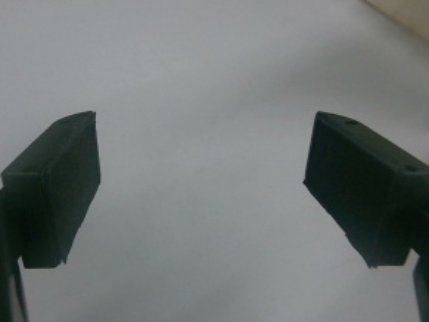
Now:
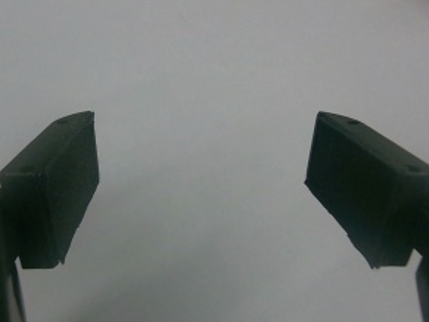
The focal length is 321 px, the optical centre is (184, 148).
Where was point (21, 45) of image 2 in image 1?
[11, 97]
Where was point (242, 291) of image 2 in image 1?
out of view
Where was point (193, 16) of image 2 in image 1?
[174, 60]
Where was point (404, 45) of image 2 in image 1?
[374, 76]
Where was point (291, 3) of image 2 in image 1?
[266, 41]
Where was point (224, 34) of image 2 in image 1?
[203, 76]
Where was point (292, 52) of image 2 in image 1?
[267, 90]
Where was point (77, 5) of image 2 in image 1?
[63, 54]
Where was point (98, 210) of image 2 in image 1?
[83, 258]
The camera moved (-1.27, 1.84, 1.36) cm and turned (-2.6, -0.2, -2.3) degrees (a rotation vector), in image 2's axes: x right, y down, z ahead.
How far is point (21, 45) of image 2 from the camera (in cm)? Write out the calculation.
In image 1: (11, 97)
Lens distortion: small
Without the rotation = (11, 97) rotated by (2.6, 0.2, 2.3) degrees = (13, 75)
Parallax in y = 75 − 45 = 30 px
Pixels from centre = 75 − 148 = -73 px
Depth = (focal length × move down − pixels from centre × move ahead) / parallax = (321 × 1.84 − (-73) × 1.36) / 30 = (590.64 − (-99.28)) / 30 = 689.92 / 30 = 23.0 cm
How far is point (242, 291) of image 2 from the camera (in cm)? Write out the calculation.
In image 1: out of view, so can't triangulate
Estimated depth ≈ 15.0 cm
